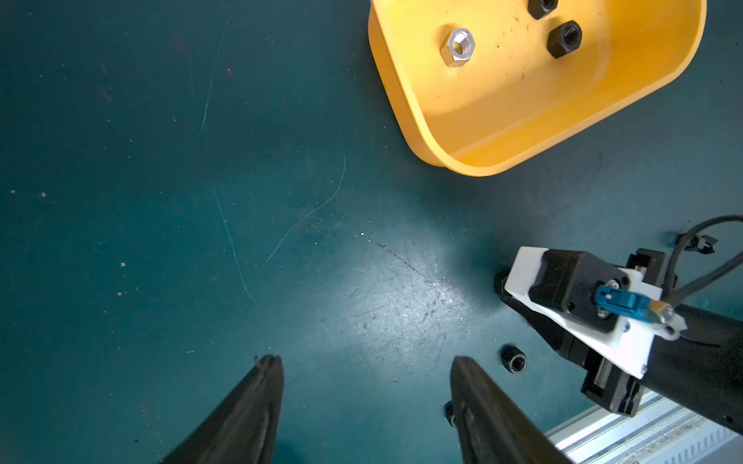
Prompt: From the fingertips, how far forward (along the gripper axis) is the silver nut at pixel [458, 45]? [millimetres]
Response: 203 mm

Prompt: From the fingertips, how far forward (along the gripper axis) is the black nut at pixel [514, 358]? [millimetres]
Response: 117 mm

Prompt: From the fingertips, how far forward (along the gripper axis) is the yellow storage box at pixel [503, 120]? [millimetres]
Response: 194 mm

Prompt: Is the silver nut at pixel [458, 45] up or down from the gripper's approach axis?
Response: Up

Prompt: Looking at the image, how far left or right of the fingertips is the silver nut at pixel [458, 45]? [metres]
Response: 0.079 m to the right

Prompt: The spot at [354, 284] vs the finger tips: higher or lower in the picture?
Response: Higher

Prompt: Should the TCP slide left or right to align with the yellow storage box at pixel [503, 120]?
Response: Right

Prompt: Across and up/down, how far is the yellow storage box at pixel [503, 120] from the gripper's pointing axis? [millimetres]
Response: 126 mm to the right, 60 mm up

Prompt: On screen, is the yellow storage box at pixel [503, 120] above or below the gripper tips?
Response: Above

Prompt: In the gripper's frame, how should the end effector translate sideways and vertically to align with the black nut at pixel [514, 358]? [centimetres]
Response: 15.1 cm to the right, 14.8 cm down

